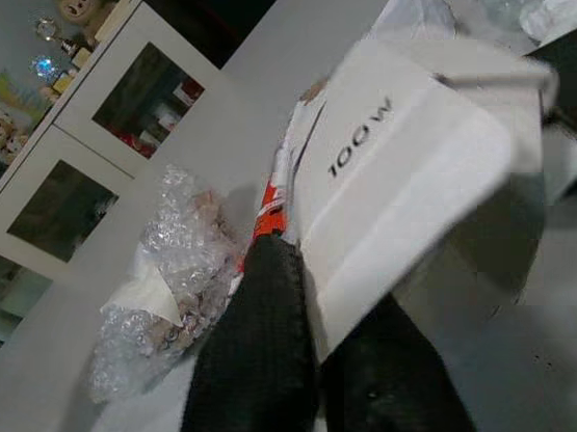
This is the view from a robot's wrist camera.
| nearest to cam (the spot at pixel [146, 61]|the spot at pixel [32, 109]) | The spot at pixel [146, 61] |
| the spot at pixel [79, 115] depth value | 38.9 in |
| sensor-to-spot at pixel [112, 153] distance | 41.1 in |
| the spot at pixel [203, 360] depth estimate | 2.4 in |
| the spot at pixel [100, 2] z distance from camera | 45.0 in |
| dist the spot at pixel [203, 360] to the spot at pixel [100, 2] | 52.7 in |
